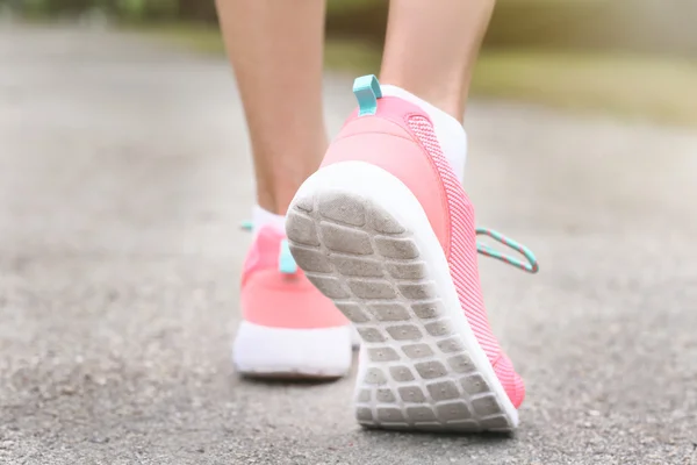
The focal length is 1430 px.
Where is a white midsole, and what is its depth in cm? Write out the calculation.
Pixel: (422, 234)
Edge pixels: (347, 162), (517, 422)
Span in the image = √((517 - 347)² + (422 - 162)²) = 311 px
Real span ≈ 17.3 cm
Distance from the camera = focal length × real span / span in the image = 1430 × 17.3 / 311 = 79.5 cm
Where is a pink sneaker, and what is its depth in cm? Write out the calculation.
Pixel: (404, 272)
Edge pixels: (356, 84), (457, 429)
Span in the image = √((457 - 356)² + (429 - 84)²) = 359 px
Real span ≈ 20.8 cm
Distance from the camera = focal length × real span / span in the image = 1430 × 20.8 / 359 = 82.9 cm
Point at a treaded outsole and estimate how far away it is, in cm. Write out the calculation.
Pixel: (390, 316)
Edge pixels: (314, 193), (462, 430)
Span in the image = √((462 - 314)² + (430 - 193)²) = 279 px
Real span ≈ 16.1 cm
Distance from the camera = focal length × real span / span in the image = 1430 × 16.1 / 279 = 82.5 cm
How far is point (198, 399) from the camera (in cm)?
97.7
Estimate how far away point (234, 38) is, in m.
0.995
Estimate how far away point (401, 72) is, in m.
0.877
